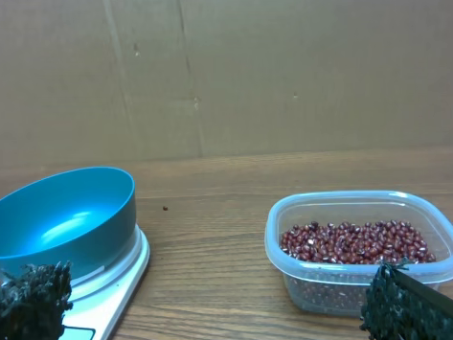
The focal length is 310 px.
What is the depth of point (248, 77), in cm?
57.0
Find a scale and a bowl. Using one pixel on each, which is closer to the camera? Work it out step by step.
Scale: pixel (102, 289), depth ≈ 31.1 cm
Bowl: pixel (64, 220), depth ≈ 39.7 cm
Comparison: 31.1 < 39.7
Closer: scale
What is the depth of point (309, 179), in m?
0.507
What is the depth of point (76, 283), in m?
0.291
